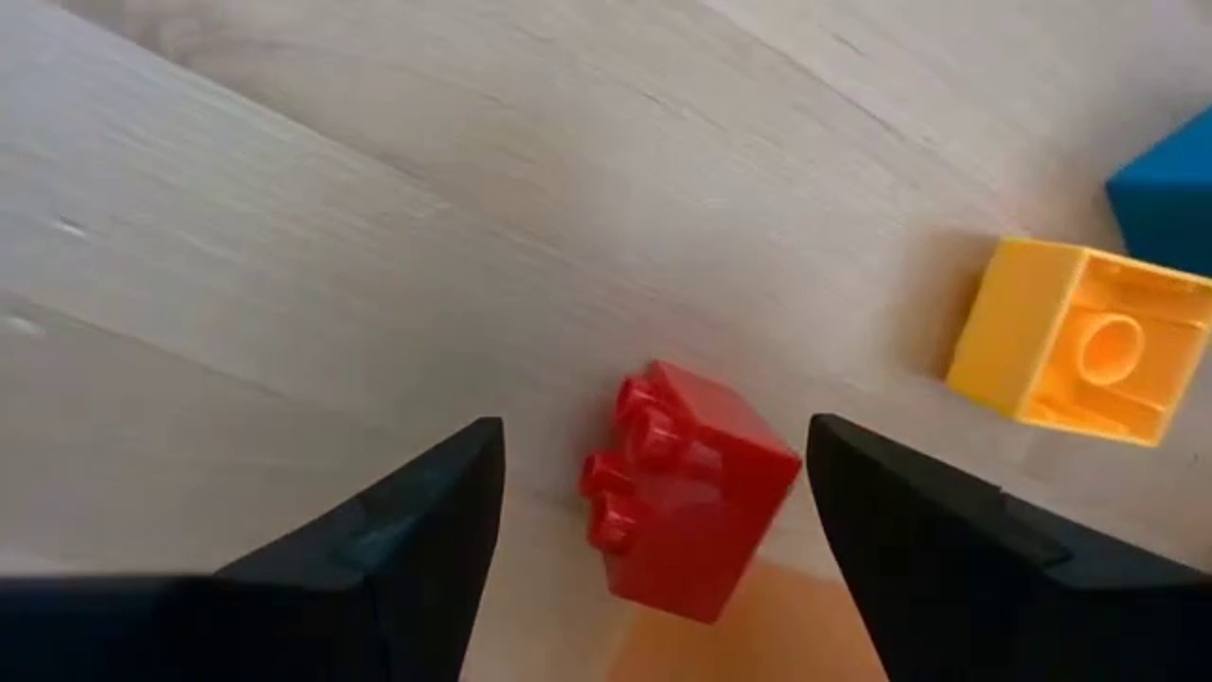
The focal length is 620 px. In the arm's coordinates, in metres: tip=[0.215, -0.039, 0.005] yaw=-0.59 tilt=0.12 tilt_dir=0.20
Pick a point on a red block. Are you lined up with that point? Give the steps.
Red block: at (688, 484)
Going straight down, the gripper lands at: (667, 446)
Gap right in the image ≈ 0.001 m
Gap up in the image ≈ -0.001 m
Image right, in the arm's axes = (cos(yaw), sin(yaw)) = (cos(-0.59), sin(-0.59)) = (0.831, -0.556)
Image up, in the arm's axes = (-sin(yaw), cos(yaw)) = (0.556, 0.831)
Move = gap right · image right + gap up · image up = 0.001 · (0.831, -0.556) + (-0.001) · (0.556, 0.831) = (0.000, -0.001) m
Target = tip + move = (0.215, -0.039) + (0.000, -0.001) = (0.215, -0.040) m
Length of the move = √(0.000² + (-0.001)²) = 0.001 m
Lined up (within 0.02 m)? 0.001 < 0.02, so yes
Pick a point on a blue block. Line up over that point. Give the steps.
Blue block: at (1159, 192)
Going straight down, the gripper lands at: (667, 446)
Gap right in the image ≈ 0.094 m
Gap up in the image ≈ 0.043 m
Image right, in the arm's axes = (cos(yaw), sin(yaw)) = (cos(-0.59), sin(-0.59)) = (0.831, -0.556)
Image up, in the arm's axes = (-sin(yaw), cos(yaw)) = (0.556, 0.831)
Move = gap right · image right + gap up · image up = 0.094 · (0.831, -0.556) + 0.043 · (0.556, 0.831) = (0.102, -0.017) m
Target = tip + move = (0.215, -0.039) + (0.102, -0.017) = (0.317, -0.056) m
Length of the move = √(0.102² + (-0.017)²) = 0.103 m
Lined up to begin with (within 0.02 m)? 0.103 ≥ 0.02, so no
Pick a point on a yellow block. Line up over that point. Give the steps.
Yellow block: at (1084, 340)
Going straight down, the gripper lands at: (667, 446)
Gap right in the image ≈ 0.073 m
Gap up in the image ≈ 0.019 m
Image right, in the arm's axes = (cos(yaw), sin(yaw)) = (cos(-0.59), sin(-0.59)) = (0.831, -0.556)
Image up, in the arm's axes = (-sin(yaw), cos(yaw)) = (0.556, 0.831)
Move = gap right · image right + gap up · image up = 0.073 · (0.831, -0.556) + 0.019 · (0.556, 0.831) = (0.071, -0.025) m
Target = tip + move = (0.215, -0.039) + (0.071, -0.025) = (0.286, -0.064) m
Length of the move = √(0.071² + (-0.025)²) = 0.075 m
Lined up to begin with (within 0.02 m)? 0.075 ≥ 0.02, so no
